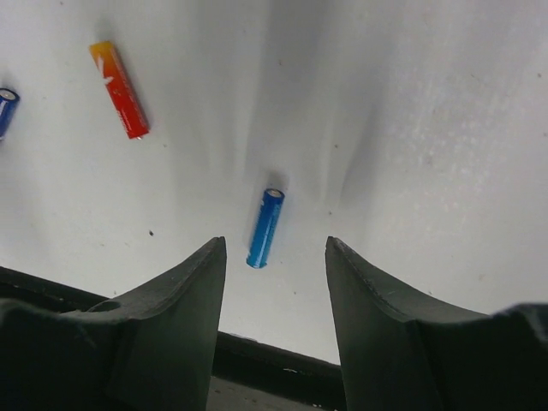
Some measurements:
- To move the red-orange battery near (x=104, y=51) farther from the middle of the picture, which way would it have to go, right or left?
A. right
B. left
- B
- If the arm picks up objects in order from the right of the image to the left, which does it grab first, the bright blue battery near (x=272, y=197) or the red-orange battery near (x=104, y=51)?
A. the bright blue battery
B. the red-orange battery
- A
